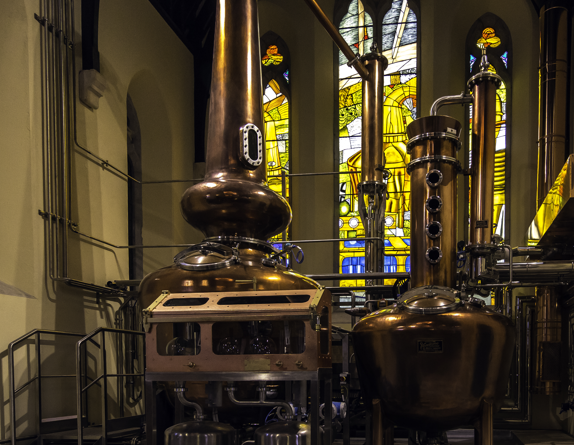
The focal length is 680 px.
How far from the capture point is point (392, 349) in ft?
16.0

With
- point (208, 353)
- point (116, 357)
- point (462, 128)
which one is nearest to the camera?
point (208, 353)

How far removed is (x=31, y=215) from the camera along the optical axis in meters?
6.27

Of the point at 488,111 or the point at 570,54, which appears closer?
the point at 488,111

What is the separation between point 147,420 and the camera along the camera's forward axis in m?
3.62

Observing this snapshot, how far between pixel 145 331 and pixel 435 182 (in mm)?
2871

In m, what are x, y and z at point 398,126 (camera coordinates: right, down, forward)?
(1.71, -1.48, 10.52)

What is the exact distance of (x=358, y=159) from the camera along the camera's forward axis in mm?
10546

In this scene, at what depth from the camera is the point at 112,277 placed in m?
7.94

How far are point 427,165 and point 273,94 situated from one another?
5.83 meters

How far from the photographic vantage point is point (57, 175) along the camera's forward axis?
6.72 metres

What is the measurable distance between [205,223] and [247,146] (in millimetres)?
624

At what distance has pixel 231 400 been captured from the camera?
3856 millimetres

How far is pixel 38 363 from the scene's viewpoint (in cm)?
594

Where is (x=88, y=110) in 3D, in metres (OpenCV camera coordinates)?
(-2.18, -1.23, 7.49)

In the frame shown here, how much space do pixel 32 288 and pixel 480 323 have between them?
3.92m

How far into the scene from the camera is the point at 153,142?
9691 millimetres

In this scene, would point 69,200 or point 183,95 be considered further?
point 183,95

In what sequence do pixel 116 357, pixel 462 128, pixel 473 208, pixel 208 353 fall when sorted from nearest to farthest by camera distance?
pixel 208 353
pixel 473 208
pixel 116 357
pixel 462 128

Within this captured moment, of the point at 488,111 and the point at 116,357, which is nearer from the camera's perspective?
the point at 488,111

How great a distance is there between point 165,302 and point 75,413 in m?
3.78

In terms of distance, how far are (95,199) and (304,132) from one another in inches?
154

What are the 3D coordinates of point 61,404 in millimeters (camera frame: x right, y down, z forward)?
(-2151, 1735, 6570)
